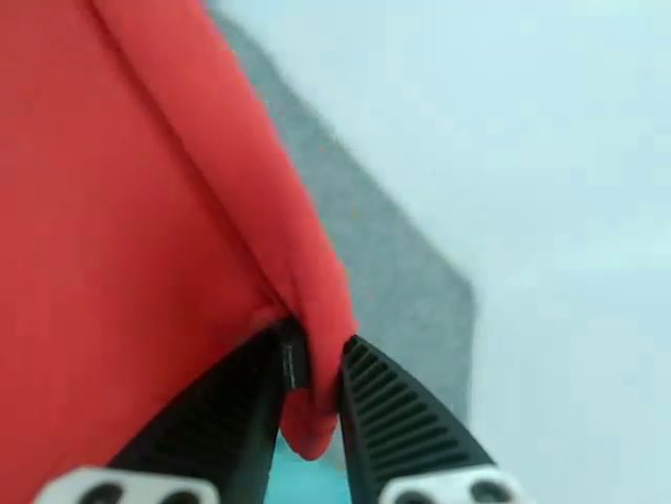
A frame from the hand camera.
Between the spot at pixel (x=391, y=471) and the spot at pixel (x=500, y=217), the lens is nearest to the spot at pixel (x=391, y=471).
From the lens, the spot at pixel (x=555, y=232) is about 0.557 m away.
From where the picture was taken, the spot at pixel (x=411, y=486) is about 0.073 m away.
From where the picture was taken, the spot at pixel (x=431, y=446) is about 0.087 m away.
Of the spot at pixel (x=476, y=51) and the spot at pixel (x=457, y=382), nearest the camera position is the spot at pixel (x=476, y=51).
